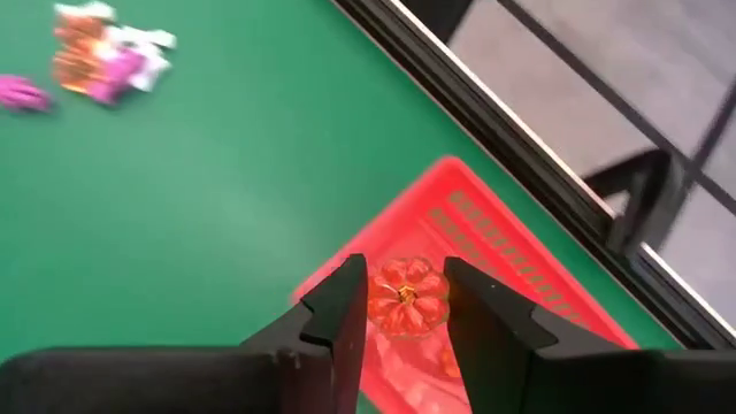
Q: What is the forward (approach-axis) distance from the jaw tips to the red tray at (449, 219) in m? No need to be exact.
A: Roughly 0.11m.
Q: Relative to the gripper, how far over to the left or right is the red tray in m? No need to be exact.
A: Right: 0.03m.
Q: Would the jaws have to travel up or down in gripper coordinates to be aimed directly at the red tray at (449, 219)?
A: Down.
